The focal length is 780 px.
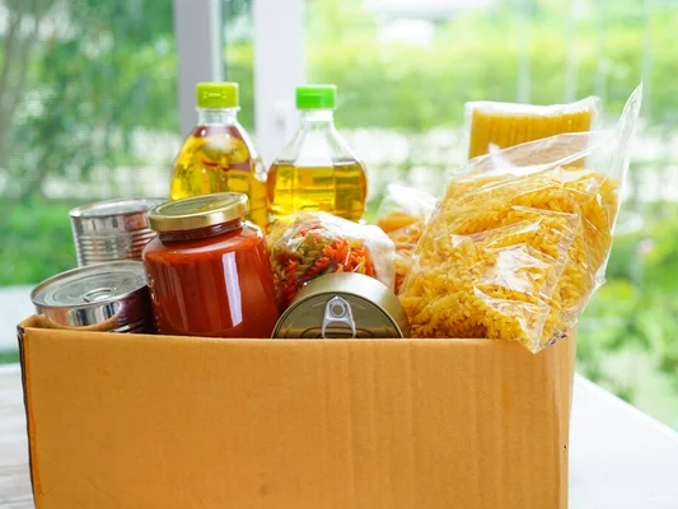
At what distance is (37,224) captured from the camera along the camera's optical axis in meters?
2.00

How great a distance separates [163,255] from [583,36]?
2181 millimetres

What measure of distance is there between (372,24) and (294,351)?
2.21 meters

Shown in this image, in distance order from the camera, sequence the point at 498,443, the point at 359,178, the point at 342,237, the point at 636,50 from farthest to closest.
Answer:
the point at 636,50 → the point at 359,178 → the point at 342,237 → the point at 498,443

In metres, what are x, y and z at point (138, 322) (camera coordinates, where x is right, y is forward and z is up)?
(-0.16, 0.63, -0.05)

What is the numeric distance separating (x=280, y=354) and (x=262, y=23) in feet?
3.93

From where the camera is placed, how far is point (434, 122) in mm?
2666

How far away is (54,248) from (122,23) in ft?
1.96

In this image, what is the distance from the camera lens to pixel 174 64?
6.05 ft

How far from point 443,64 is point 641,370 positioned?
1208 mm

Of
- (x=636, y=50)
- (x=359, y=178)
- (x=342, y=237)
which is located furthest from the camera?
(x=636, y=50)

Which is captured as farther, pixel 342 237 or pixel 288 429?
pixel 342 237

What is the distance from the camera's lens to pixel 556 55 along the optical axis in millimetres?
2491

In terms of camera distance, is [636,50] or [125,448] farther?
[636,50]

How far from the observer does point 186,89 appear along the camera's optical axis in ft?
5.30

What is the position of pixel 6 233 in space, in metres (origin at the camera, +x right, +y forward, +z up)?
(-0.85, 2.01, 0.05)

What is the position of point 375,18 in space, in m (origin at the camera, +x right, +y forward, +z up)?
(0.12, 2.57, 0.77)

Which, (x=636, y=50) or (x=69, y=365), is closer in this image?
(x=69, y=365)

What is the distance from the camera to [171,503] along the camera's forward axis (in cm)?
59

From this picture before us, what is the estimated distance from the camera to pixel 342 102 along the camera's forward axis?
2.58 meters

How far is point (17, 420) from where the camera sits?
0.85 m

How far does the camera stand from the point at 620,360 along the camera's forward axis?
2589 millimetres

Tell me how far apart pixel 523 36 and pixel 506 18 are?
82 mm
